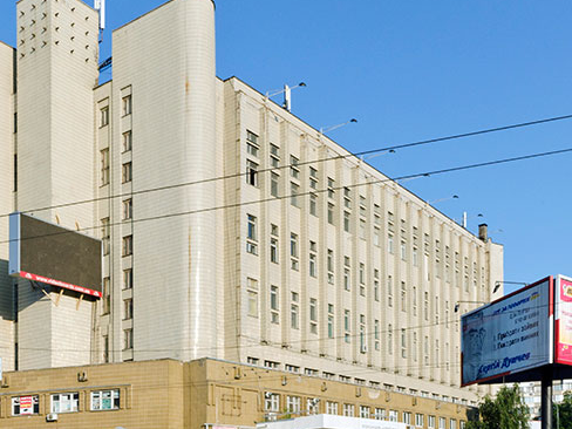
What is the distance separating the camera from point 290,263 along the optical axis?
66.5 metres

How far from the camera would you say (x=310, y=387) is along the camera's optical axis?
2467 inches

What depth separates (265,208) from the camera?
210 ft

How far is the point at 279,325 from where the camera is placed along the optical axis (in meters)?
64.5

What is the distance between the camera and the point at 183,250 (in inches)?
2279

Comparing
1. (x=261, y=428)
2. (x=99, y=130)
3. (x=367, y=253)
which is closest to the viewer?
(x=261, y=428)

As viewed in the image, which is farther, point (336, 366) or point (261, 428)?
point (336, 366)

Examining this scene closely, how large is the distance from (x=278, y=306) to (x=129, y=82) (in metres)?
18.8

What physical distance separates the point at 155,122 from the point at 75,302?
527 inches

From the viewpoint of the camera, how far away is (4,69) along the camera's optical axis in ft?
222

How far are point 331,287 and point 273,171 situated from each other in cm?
1205

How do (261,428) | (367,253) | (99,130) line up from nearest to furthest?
(261,428), (99,130), (367,253)

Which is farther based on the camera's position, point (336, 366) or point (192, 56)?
point (336, 366)

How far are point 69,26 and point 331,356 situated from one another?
103ft

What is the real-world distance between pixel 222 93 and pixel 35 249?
16.9 metres

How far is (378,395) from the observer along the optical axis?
236 feet

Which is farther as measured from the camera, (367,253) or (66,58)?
(367,253)

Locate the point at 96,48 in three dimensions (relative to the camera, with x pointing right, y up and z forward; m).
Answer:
(-14.08, 12.34, 68.24)

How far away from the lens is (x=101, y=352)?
204 feet

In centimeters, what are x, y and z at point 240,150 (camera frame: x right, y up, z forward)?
(-308, 431, 6261)

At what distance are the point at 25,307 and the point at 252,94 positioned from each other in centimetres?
2171

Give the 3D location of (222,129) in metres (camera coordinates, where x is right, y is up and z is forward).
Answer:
(-4.41, 5.81, 63.38)

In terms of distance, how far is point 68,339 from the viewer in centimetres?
6045
